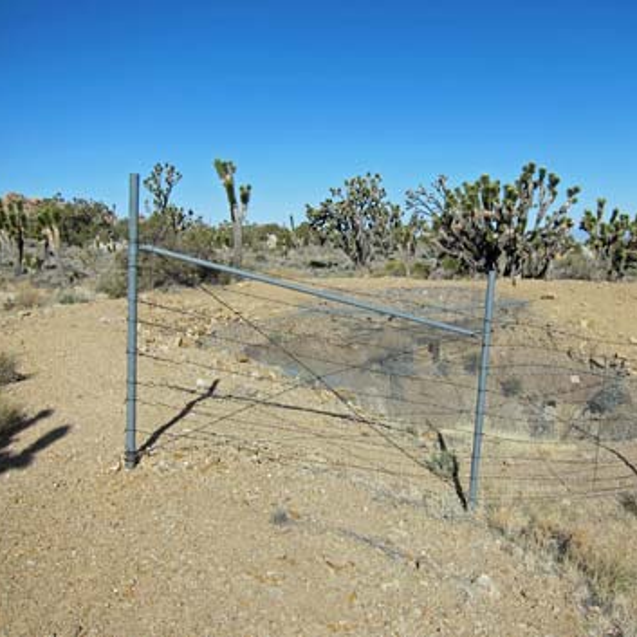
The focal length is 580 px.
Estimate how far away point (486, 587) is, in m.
4.41
